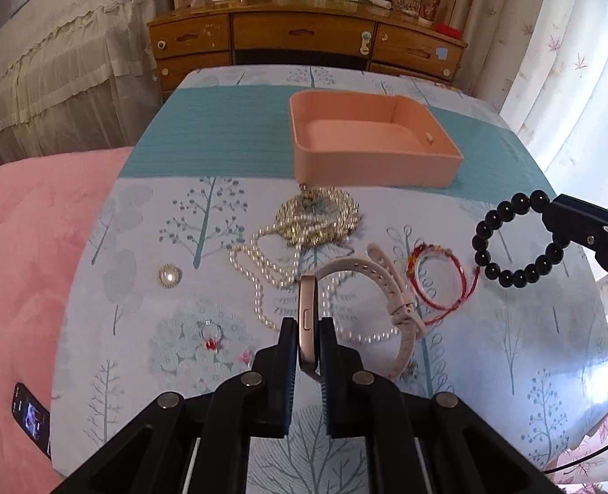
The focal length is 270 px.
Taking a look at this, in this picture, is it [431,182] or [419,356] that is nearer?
[419,356]

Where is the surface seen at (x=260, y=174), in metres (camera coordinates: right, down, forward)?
(-0.045, -0.076, 0.275)

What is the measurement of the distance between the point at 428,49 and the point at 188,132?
3.065ft

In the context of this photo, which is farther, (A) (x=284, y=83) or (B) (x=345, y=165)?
(A) (x=284, y=83)

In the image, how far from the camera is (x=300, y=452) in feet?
0.48

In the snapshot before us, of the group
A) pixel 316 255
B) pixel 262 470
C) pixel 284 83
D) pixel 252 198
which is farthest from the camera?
pixel 284 83

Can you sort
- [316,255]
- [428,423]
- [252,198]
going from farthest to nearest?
[252,198] → [316,255] → [428,423]

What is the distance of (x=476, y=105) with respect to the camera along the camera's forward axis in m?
0.45

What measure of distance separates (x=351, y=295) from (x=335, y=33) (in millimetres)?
948

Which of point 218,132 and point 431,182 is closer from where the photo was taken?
point 431,182

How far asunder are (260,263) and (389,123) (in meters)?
0.27

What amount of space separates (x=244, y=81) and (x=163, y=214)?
0.30 meters

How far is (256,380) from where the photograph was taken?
72mm

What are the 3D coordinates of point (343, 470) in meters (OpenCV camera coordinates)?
(0.026, 0.151, 0.138)

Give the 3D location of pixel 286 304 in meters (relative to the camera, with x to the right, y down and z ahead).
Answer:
(-0.013, 0.043, 0.203)

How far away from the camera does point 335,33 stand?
0.74m

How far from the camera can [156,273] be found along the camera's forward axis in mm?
208

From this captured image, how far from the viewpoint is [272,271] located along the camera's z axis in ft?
0.71

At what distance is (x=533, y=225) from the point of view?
0.882ft

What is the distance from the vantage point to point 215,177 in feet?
0.88

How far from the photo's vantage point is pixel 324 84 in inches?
15.98

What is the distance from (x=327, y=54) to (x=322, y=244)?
91.3 centimetres

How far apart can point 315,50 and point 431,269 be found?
931 millimetres
